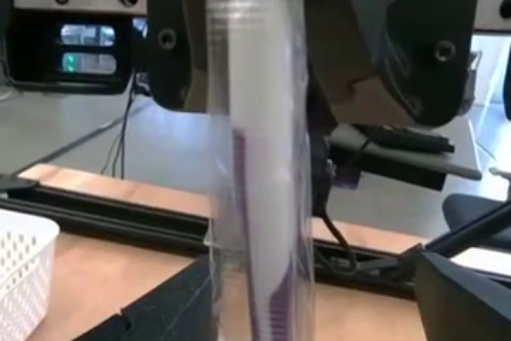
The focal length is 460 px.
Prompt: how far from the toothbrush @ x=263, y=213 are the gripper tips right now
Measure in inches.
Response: Around 2.1 inches

